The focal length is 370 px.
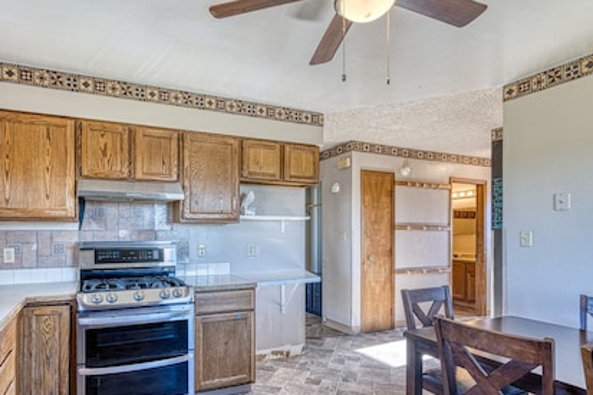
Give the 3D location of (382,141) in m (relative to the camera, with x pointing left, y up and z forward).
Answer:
(-1.01, 0.66, 4.93)

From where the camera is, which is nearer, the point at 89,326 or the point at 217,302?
the point at 89,326

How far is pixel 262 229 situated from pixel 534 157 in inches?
89.1

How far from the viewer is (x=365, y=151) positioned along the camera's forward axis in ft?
16.2

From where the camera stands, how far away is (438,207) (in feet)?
18.0

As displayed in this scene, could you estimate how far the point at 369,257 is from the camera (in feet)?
15.8

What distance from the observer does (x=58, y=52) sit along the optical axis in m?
2.38

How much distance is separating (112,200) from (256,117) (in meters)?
1.50

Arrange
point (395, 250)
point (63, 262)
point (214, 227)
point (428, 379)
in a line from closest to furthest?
1. point (428, 379)
2. point (63, 262)
3. point (214, 227)
4. point (395, 250)

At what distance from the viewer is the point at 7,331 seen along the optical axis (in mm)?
1611

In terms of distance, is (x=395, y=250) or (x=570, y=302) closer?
(x=570, y=302)

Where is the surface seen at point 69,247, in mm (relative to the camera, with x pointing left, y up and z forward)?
(1806, -396, 2649)

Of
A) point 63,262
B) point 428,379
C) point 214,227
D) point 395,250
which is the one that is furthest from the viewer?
point 395,250

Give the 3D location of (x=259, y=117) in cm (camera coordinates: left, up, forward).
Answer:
(38, 73, 352)

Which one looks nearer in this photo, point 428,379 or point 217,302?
point 428,379

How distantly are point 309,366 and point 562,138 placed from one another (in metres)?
2.70

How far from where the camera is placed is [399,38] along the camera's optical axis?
2504mm

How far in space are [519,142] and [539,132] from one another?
15cm

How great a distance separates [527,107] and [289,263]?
235 cm

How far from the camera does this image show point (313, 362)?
3.54 metres

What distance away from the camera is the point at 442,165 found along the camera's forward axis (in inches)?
221

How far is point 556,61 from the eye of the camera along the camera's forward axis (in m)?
3.02

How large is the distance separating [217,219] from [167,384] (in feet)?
4.44
